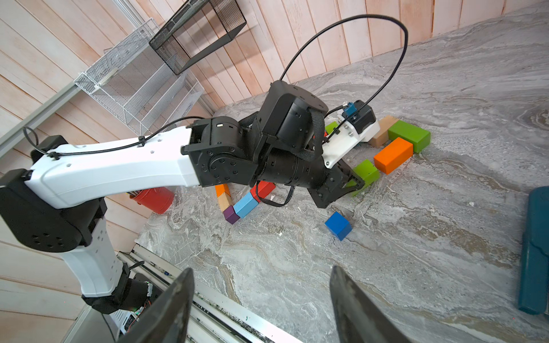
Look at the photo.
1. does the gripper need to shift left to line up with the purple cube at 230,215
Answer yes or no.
yes
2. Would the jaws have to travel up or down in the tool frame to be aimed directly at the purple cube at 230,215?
down
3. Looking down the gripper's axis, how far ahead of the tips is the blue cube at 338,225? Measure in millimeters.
196
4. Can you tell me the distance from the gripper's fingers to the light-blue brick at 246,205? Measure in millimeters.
389
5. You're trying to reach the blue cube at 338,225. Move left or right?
right
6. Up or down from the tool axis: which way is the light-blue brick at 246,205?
down
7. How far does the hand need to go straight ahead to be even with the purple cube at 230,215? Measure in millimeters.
322
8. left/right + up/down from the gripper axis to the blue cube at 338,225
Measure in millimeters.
127 to the right / 142 down
